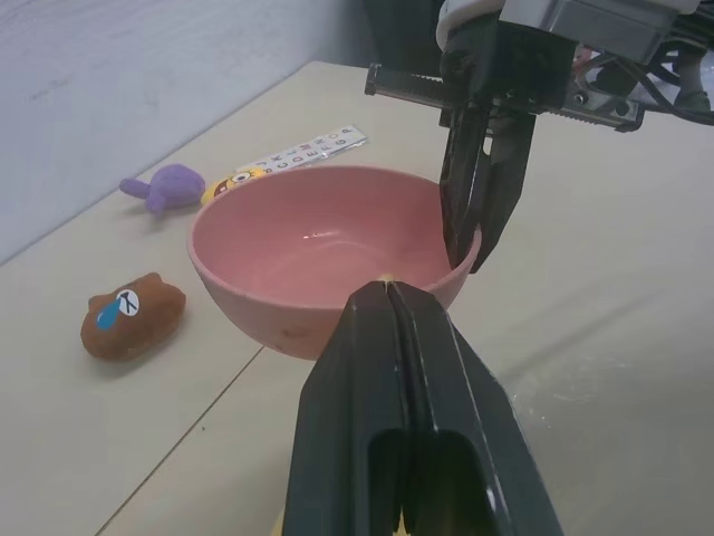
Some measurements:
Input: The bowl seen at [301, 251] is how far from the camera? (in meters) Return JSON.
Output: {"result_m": 0.22}
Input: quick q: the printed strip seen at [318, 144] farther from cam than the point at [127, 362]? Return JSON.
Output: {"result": true}
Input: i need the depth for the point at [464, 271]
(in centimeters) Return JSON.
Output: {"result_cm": 15}
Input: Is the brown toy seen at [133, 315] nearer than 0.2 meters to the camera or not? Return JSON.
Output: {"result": false}
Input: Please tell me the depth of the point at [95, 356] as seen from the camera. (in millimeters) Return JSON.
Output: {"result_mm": 388}
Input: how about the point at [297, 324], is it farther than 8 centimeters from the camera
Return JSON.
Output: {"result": true}
